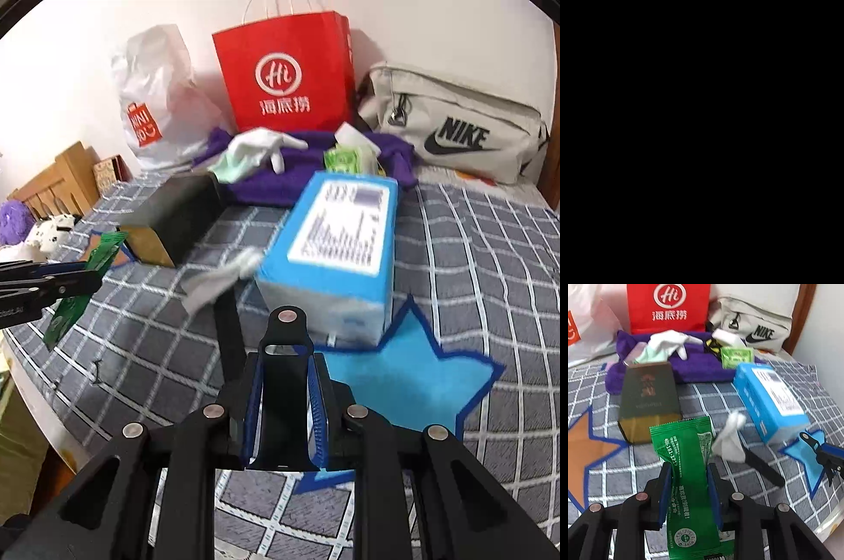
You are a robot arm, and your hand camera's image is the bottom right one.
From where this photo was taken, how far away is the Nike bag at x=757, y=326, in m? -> 0.424 meters
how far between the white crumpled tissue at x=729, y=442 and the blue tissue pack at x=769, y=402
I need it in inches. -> 3.6 inches
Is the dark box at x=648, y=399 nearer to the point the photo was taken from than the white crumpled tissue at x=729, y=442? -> yes
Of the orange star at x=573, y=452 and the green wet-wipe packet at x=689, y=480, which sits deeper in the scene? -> the orange star
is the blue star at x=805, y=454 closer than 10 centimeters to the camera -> no
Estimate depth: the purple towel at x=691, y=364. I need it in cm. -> 34.5 centimeters
